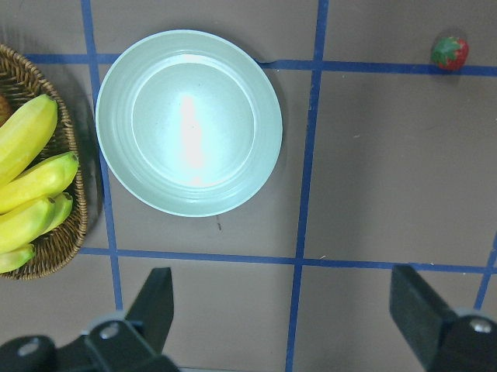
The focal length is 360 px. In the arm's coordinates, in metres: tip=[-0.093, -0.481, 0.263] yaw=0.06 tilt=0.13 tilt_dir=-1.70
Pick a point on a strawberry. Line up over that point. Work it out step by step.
Strawberry: at (451, 50)
Spot straight below the gripper: (275, 147)
Offset right in the image ~ 0.165 m
Offset up in the image ~ 0.095 m
Image right, in the arm's axes = (cos(yaw), sin(yaw)) = (cos(0.06), sin(0.06)) = (0.998, 0.060)
Image up, in the arm's axes = (-sin(yaw), cos(yaw)) = (-0.060, 0.998)
Move = offset right * image right + offset up * image up = 0.165 * (0.998, 0.060) + 0.095 * (-0.060, 0.998) = (0.159, 0.105) m
Goal = tip + move = (-0.093, -0.481) + (0.159, 0.105) = (0.066, -0.376) m
Length of the move = sqrt(0.159**2 + 0.105**2) = 0.191 m
Lined up to begin with (within 0.02 m)? 0.191 >= 0.02, so no
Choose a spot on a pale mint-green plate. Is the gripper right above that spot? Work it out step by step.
Pale mint-green plate: at (189, 115)
Spot straight below the gripper: (275, 147)
Offset right in the image ~ -0.094 m
Offset up in the image ~ 0.033 m
Image right, in the arm's axes = (cos(yaw), sin(yaw)) = (cos(0.06), sin(0.06)) = (0.998, 0.060)
Image up, in the arm's axes = (-sin(yaw), cos(yaw)) = (-0.060, 0.998)
Move = offset right * image right + offset up * image up = -0.094 * (0.998, 0.060) + 0.033 * (-0.060, 0.998) = (-0.096, 0.027) m
Goal = tip + move = (-0.093, -0.481) + (-0.096, 0.027) = (-0.189, -0.454) m
Length of the move = sqrt((-0.096)**2 + 0.027**2) = 0.100 m
Lined up (within 0.02 m)? 0.100 >= 0.02, so no
